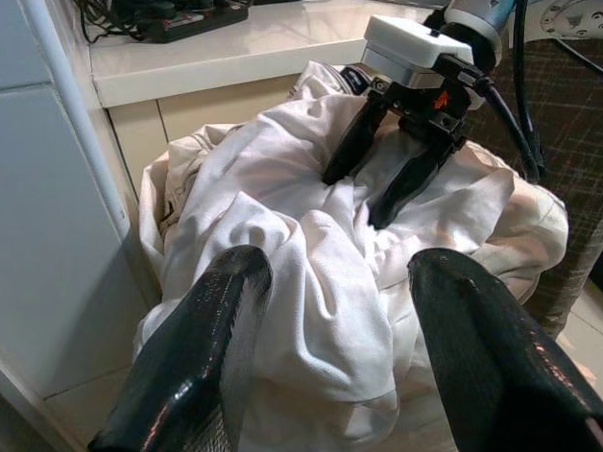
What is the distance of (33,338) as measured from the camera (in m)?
0.336

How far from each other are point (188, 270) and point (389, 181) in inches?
5.78

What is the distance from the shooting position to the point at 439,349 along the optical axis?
3.33 inches

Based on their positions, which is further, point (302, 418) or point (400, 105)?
point (400, 105)

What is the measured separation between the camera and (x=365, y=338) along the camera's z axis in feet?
0.633

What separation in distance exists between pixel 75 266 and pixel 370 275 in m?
0.245

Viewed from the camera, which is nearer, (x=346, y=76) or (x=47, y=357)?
(x=47, y=357)

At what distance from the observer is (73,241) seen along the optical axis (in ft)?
1.012

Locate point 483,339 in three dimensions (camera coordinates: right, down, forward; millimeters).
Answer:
(30, 19, 65)

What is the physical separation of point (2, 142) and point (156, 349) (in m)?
0.262

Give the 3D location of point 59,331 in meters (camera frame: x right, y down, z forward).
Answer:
(-0.213, 0.093, 0.345)

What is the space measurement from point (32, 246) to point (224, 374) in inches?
11.79

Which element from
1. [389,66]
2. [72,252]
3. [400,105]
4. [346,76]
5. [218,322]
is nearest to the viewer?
[218,322]

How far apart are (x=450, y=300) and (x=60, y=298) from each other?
1.132 ft

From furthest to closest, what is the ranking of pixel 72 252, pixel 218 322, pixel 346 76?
pixel 346 76
pixel 72 252
pixel 218 322

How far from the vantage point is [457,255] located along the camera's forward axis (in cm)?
9.1

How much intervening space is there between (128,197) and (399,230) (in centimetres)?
24.1

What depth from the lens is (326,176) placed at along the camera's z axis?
0.285 meters

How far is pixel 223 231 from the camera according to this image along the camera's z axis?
0.206 m

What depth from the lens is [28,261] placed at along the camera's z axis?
0.299 metres

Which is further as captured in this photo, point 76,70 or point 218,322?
point 76,70

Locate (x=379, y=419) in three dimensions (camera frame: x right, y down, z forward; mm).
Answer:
(44, 109, 218)

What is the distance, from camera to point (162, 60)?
0.545m
